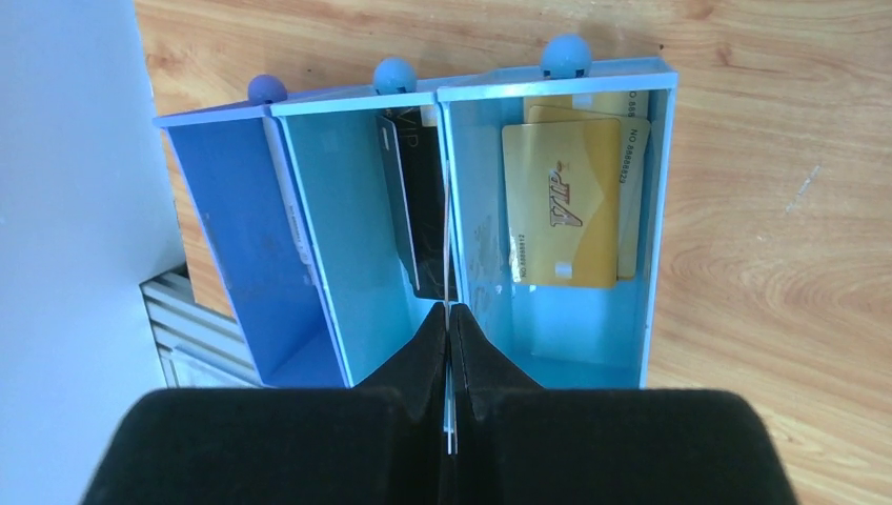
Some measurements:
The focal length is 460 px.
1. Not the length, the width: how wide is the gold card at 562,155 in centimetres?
5.4
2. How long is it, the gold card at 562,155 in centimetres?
8.4
